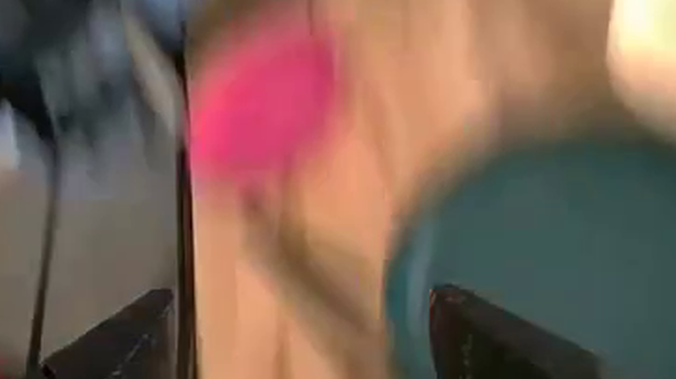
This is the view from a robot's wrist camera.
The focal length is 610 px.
- How much farther away does pixel (383, 40) sit than pixel (465, 314)? Use centimeters.
- 51.9 cm
